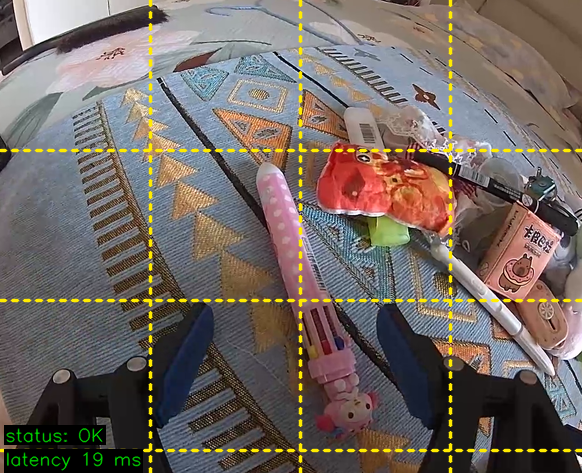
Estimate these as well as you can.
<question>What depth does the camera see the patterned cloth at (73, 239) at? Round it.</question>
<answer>roughly 12cm</answer>
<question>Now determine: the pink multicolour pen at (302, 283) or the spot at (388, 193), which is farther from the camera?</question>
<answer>the spot at (388, 193)</answer>
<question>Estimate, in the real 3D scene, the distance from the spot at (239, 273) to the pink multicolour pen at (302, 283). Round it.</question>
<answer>roughly 3cm</answer>
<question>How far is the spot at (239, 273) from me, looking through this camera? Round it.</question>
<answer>roughly 13cm</answer>
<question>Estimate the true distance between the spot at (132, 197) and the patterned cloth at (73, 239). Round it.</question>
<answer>roughly 4cm</answer>
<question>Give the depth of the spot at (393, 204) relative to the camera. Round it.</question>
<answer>roughly 14cm</answer>
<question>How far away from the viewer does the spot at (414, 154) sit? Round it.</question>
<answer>roughly 17cm</answer>
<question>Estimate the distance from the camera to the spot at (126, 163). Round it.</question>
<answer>roughly 16cm</answer>
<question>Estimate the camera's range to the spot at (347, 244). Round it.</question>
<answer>roughly 15cm</answer>
